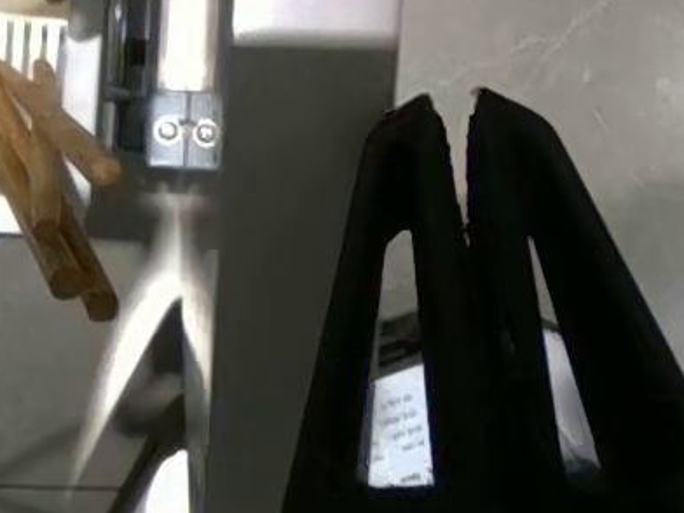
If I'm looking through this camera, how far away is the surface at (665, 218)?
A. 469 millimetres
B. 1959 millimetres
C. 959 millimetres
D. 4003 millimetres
C
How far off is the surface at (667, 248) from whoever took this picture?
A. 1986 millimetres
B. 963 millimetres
B
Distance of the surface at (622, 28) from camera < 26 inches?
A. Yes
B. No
B
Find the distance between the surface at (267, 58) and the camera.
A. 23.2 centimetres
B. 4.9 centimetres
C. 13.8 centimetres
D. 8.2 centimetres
C
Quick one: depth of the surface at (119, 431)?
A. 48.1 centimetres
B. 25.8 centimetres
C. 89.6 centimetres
C
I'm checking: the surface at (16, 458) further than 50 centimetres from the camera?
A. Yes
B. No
A
